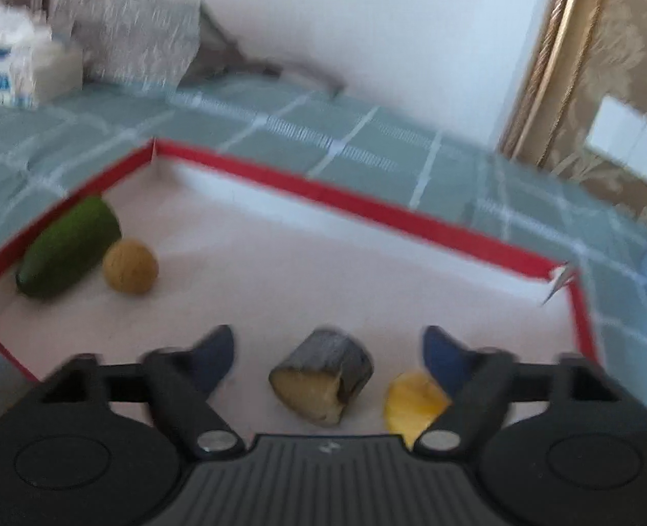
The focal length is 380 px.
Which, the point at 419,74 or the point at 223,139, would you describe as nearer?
the point at 223,139

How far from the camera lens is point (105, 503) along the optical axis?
0.127ft

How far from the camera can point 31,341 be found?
153 millimetres

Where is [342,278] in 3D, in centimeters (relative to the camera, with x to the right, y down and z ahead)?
(1.1, 0.9, 23.2)

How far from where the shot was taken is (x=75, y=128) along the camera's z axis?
31.9 cm

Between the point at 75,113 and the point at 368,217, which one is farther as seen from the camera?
the point at 75,113

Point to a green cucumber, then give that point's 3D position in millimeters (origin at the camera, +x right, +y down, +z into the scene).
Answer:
(69, 247), at (-136, -6, 172)

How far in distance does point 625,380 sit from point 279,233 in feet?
0.920

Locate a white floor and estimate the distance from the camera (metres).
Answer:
(272,264), 0.230 metres

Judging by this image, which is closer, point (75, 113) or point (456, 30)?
point (75, 113)

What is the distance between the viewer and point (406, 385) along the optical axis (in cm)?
16.2

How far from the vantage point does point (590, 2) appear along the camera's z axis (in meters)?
0.346

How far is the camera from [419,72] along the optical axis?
59.6cm

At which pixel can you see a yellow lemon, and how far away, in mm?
(131, 268), 181 mm

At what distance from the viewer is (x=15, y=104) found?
0.339 m

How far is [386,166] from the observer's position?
1.205ft

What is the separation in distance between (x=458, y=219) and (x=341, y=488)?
30.2cm

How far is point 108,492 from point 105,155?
327 mm

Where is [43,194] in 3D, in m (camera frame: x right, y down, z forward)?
(-0.222, -0.050, 0.238)

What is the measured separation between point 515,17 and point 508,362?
0.643m
